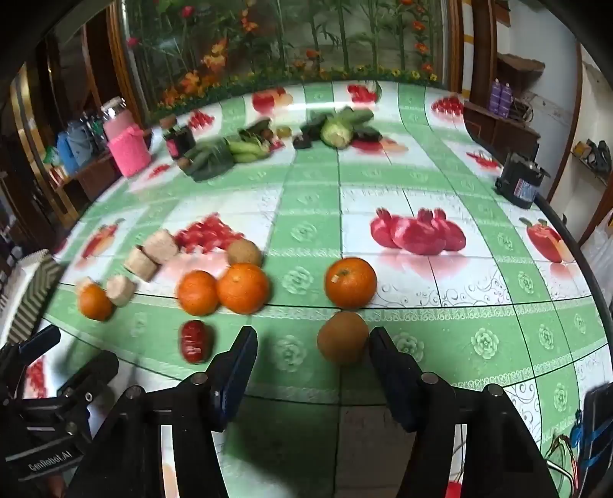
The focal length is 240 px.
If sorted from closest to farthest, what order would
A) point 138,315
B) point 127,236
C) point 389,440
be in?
1. point 389,440
2. point 138,315
3. point 127,236

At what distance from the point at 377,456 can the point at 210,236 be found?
21.1 centimetres

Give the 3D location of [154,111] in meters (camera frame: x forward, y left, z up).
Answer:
(0.936, 0.916, 0.963)

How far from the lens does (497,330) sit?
0.121m

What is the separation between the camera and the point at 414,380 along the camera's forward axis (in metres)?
0.073

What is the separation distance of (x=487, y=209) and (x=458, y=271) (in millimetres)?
120

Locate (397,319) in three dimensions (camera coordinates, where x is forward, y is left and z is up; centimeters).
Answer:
(13.8, -5.6, -2.9)

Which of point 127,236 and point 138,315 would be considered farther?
point 127,236

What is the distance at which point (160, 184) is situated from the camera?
309 millimetres

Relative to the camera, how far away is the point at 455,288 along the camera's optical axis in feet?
0.480

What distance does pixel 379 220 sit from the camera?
197 mm

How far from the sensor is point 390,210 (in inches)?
8.10

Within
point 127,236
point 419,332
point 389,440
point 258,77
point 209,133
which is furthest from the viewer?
point 258,77

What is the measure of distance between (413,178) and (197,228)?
0.244m

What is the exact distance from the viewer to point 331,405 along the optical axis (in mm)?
109

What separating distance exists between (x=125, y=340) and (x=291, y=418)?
0.465 feet

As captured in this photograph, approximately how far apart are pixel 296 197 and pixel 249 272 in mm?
119

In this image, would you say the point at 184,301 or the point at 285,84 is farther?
the point at 285,84

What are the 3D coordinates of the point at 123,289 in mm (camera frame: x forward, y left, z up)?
(157, 158, -14)

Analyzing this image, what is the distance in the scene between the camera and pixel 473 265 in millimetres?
158

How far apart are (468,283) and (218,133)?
1.764 ft

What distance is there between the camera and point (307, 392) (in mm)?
116

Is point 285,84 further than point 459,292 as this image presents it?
Yes
